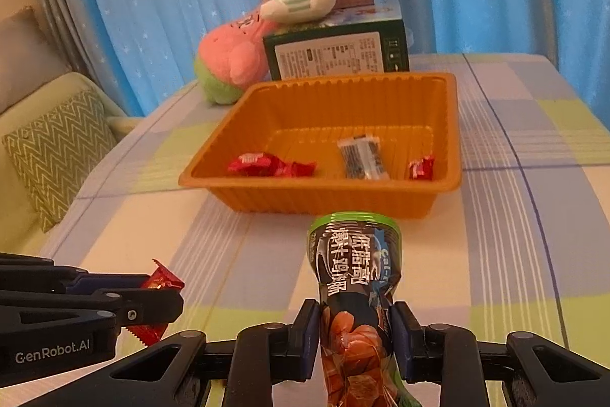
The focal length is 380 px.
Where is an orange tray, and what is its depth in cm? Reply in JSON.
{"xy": [298, 119], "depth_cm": 49.6}
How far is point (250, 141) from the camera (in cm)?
45.9
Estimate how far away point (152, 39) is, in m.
1.070
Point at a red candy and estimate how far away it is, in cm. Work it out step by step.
Pixel: (253, 164)
Edges: (230, 163), (316, 165)
Size in pixels = sqrt((316 - 230)^2 + (165 - 163)^2) = 86 px
True size: about 9.5 cm
Distance = focal length * true size / size in pixels = 380 * 9.5 / 86 = 42.0 cm
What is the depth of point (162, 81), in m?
1.193
